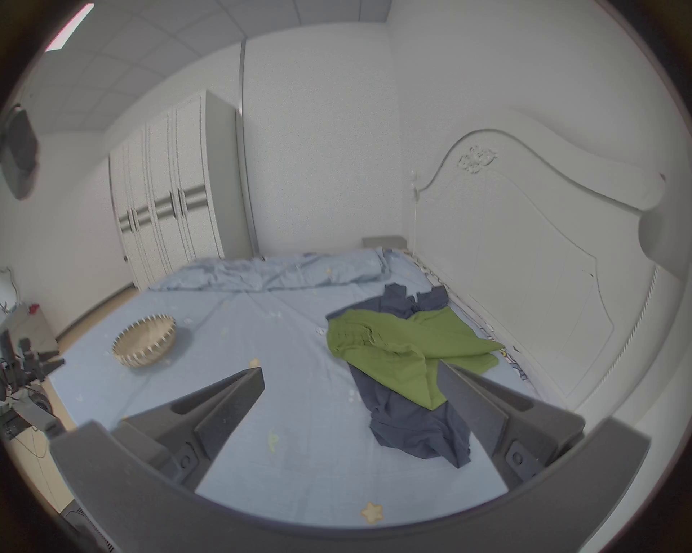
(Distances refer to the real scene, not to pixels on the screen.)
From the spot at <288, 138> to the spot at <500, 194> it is 181.5 cm.
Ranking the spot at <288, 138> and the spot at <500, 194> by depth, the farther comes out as the spot at <288, 138>.
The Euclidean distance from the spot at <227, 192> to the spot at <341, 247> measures 121.2 cm.
